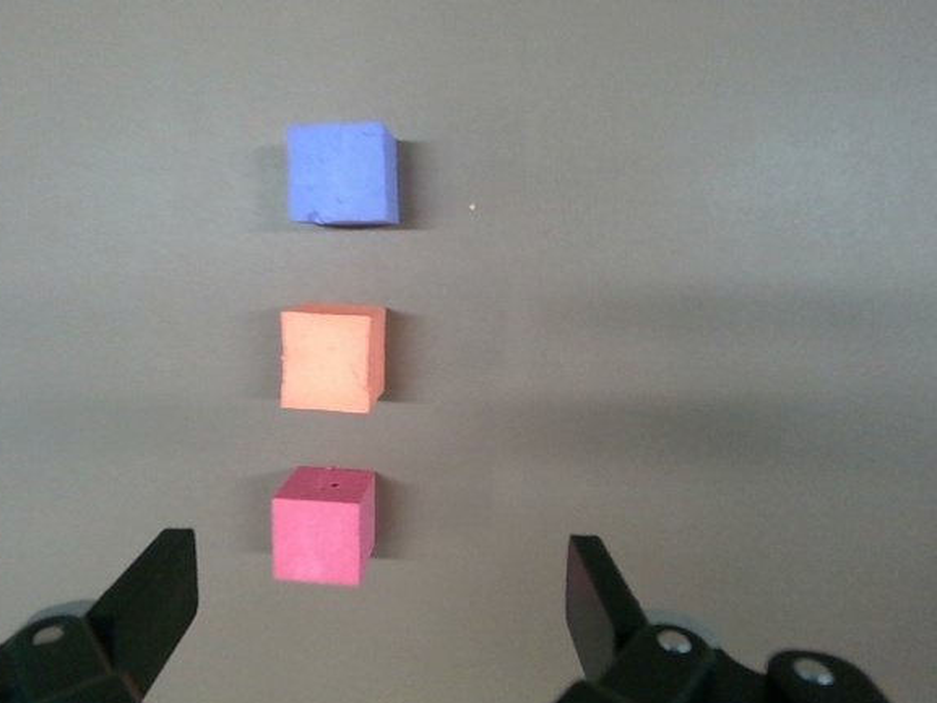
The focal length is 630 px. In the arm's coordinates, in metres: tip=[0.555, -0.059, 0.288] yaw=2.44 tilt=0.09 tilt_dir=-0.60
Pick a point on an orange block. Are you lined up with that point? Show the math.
Orange block: at (332, 357)
Where the gripper would land: (446, 377)
Gap right in the image ≈ -0.068 m
Gap up in the image ≈ 0.023 m
Image right, in the arm's axes = (cos(yaw), sin(yaw)) = (cos(2.44), sin(2.44)) = (-0.764, 0.645)
Image up, in the arm's axes = (-sin(yaw), cos(yaw)) = (-0.645, -0.764)
Move = gap right * image right + gap up * image up = -0.068 * (-0.764, 0.645) + 0.023 * (-0.645, -0.764) = (0.037, -0.061) m
Target = tip + move = (0.555, -0.059) + (0.037, -0.061) = (0.592, -0.120) m
Length of the move = sqrt(0.037^2 + (-0.061)^2) = 0.071 m
Lined up (within 0.02 m)? 0.071 >= 0.02, so no
